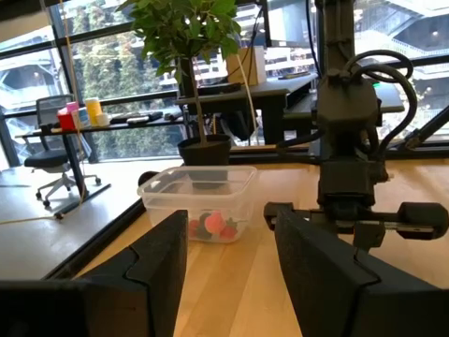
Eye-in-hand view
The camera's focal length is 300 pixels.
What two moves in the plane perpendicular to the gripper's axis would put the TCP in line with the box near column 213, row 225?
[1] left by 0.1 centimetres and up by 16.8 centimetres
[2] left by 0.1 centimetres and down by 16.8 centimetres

[2] left by 0.1 centimetres and down by 16.8 centimetres

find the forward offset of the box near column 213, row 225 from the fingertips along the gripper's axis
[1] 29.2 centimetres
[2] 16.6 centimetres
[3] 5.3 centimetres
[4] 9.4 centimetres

[1] 29.2 centimetres

